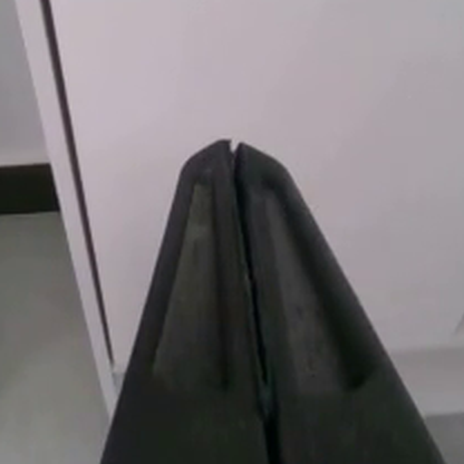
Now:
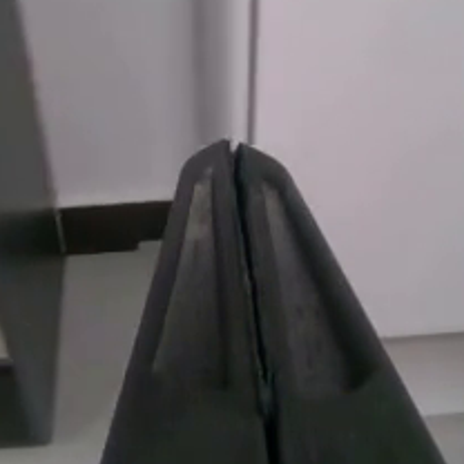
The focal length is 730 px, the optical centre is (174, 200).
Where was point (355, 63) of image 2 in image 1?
[202, 84]
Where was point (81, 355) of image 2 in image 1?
out of view
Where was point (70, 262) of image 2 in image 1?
out of view
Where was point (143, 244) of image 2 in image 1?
[40, 206]
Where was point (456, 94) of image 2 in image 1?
[342, 119]
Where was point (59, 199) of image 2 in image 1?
out of view
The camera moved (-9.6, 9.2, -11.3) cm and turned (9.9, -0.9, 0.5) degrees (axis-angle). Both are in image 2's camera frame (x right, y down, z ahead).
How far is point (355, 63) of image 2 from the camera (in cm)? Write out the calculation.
Match in image 1: (202, 84)
Lens distortion: small
With the camera's turn undone = (202, 84) rotated by (-9.9, 0.9, -0.5) degrees = (213, 211)
Parallax in y = 211 - 63 = 148 px
Pixels from centre = 211 - 200 = 11 px
Depth = (focal length · move down - pixels from centre · move ahead) / parallax = (730 · 9.2 - 11 · (-11.3)) / 148 = (6716 - (-124.3)) / 148 = 6840.3 / 148 = 46.2 cm
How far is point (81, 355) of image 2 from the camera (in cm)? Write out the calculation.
Match in image 1: out of view, so can't triangulate
Depth ≈ 78.5 cm
